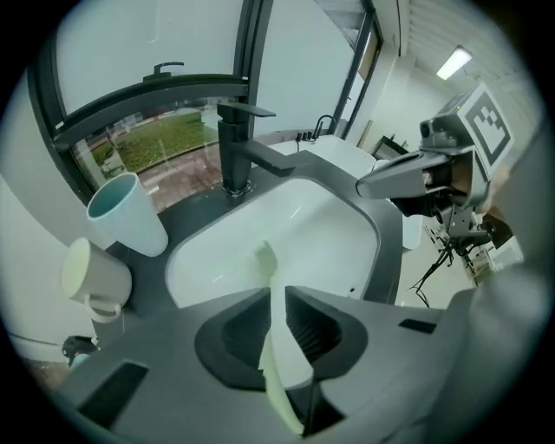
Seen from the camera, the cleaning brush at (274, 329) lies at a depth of 0.18 m.
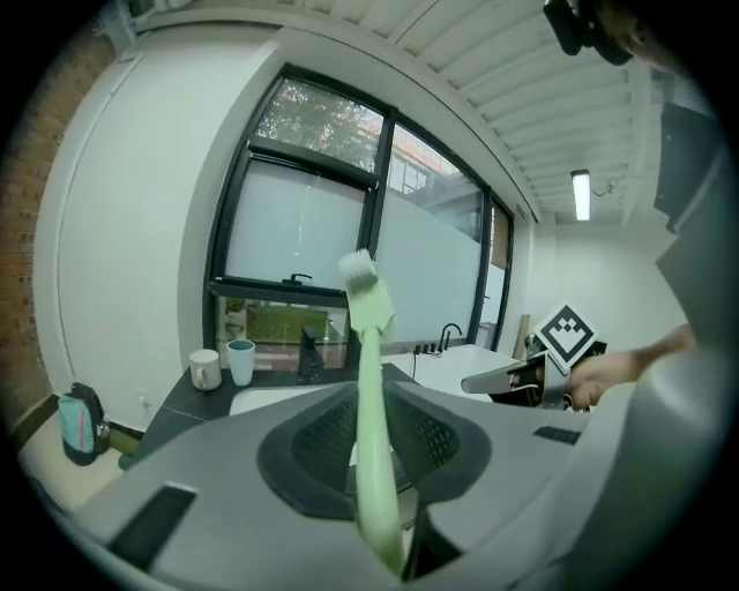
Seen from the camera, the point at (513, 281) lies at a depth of 2.92 m.
